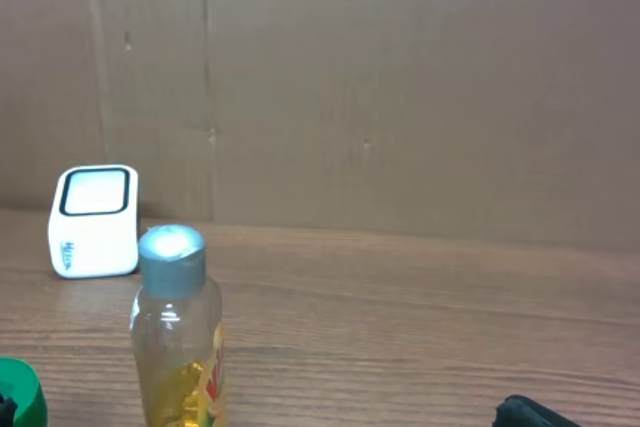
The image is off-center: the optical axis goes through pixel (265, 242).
Assuming camera axes x right, y down, z forward, what's the position vector of the yellow bottle with respect to the gripper fingertips, in centimeters? -> (-4.2, -0.2, 13.1)
With x right, y down, z forward as the camera axes, give the position of the green-lidded jar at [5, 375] relative to the gripper's fingertips in centimeters. -> (-13.8, 3.6, 15.8)
